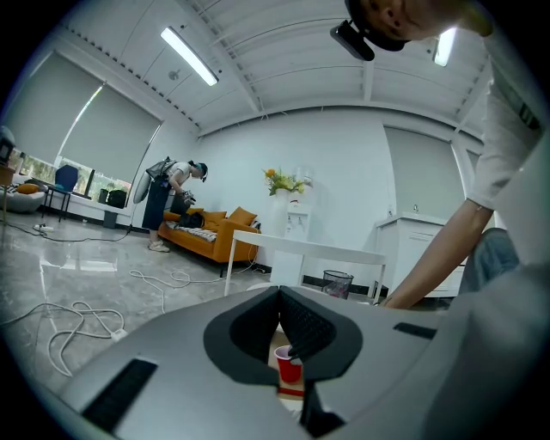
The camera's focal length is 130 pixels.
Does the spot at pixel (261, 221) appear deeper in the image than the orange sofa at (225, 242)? Yes
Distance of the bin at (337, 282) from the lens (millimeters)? It's 798 millimeters away.
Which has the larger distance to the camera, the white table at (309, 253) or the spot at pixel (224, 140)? the spot at pixel (224, 140)
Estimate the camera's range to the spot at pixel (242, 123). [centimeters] Roughly 237.3 centimeters.
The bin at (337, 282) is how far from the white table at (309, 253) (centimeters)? About 73.7 centimeters apart.
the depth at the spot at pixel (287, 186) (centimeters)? 59.4 centimeters from the camera.
